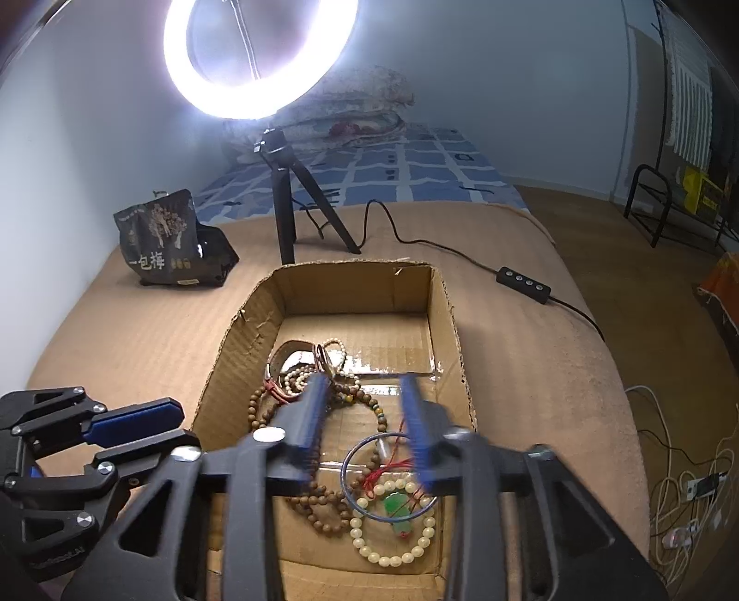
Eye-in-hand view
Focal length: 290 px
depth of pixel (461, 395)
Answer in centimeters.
Maybe 16.4 centimeters.

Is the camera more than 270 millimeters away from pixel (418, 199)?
Yep

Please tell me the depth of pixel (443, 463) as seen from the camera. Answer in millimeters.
Its depth is about 67 millimeters.

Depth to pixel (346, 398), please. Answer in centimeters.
Depth: 22.2 centimeters.

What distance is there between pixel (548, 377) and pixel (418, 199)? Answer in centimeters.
Close to 41.9 centimeters.

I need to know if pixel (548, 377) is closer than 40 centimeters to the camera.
Yep

